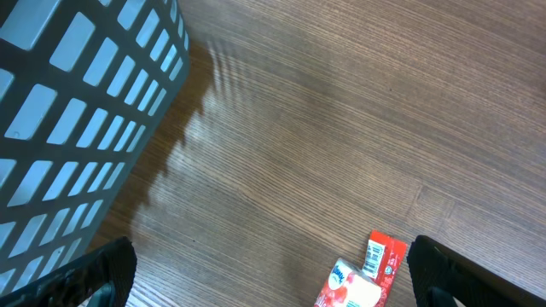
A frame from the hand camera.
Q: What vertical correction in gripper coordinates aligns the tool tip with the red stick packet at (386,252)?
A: 5 inches down
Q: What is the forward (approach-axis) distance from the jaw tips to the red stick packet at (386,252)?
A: 5 inches
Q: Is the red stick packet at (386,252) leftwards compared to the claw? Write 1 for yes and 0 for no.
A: 0
